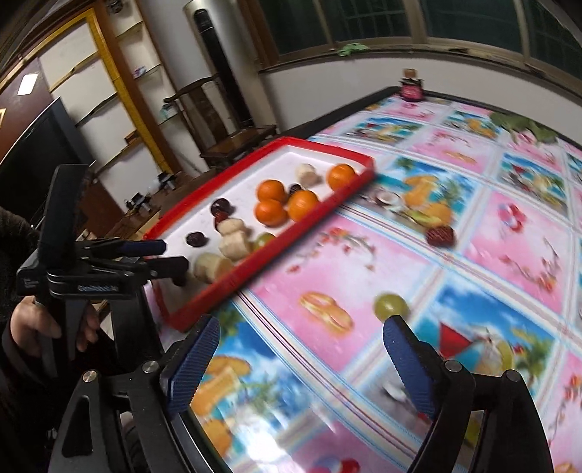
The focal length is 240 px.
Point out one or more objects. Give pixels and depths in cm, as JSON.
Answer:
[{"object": "green grape", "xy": [390, 305], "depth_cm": 15.4}, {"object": "red date", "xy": [440, 236], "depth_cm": 18.4}]

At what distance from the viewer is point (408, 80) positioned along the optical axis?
0.454 m

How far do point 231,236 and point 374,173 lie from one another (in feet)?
0.614

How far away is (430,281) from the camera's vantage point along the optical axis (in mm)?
173

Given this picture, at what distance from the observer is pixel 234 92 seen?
1561 millimetres

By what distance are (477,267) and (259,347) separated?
20.2 centimetres

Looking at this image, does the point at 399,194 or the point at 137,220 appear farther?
the point at 137,220

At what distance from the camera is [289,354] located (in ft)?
0.554

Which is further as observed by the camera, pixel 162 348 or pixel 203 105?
pixel 203 105

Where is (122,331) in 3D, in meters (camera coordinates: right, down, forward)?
(-0.222, 0.118, 0.236)

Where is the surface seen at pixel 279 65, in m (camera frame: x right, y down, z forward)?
(-0.110, -1.394, 1.576)

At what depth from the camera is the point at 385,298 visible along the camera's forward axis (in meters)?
0.159

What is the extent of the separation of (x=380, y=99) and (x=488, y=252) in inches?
21.44

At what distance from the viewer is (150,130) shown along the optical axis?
1.537 metres

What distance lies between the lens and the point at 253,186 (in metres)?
0.365

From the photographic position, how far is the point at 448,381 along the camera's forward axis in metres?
0.055

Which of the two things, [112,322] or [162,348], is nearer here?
[162,348]

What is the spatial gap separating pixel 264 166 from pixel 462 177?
0.314 metres
